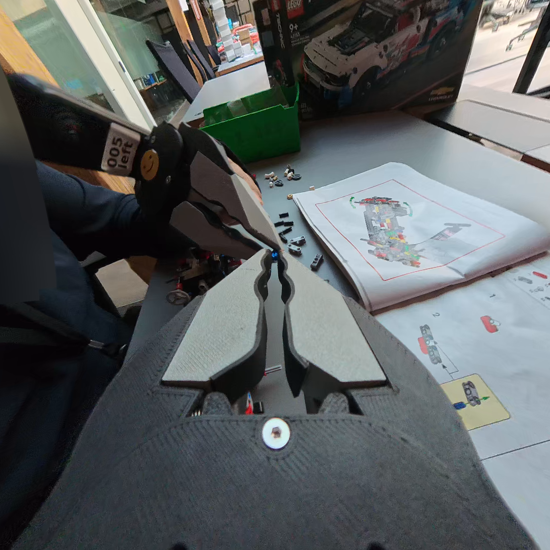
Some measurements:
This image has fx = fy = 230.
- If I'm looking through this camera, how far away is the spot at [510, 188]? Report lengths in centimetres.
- 30.2 centimetres
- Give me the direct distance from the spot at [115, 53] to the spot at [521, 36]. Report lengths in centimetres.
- 581.4 centimetres
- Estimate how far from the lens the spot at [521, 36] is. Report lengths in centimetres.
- 277.8 centimetres
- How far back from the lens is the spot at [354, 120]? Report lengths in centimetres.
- 60.0 centimetres
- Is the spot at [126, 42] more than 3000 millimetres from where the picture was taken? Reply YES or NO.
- YES
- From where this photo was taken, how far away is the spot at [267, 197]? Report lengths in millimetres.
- 447 millimetres
